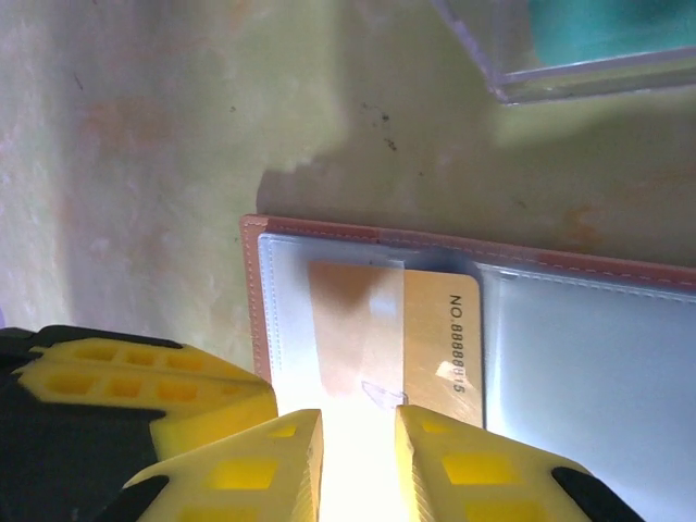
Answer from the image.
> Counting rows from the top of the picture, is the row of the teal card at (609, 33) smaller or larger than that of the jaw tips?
smaller
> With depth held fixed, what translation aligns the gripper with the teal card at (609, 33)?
right by 0.042m, then up by 0.078m
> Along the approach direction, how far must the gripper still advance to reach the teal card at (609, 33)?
around 0.012m
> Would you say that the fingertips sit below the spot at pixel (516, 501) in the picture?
no
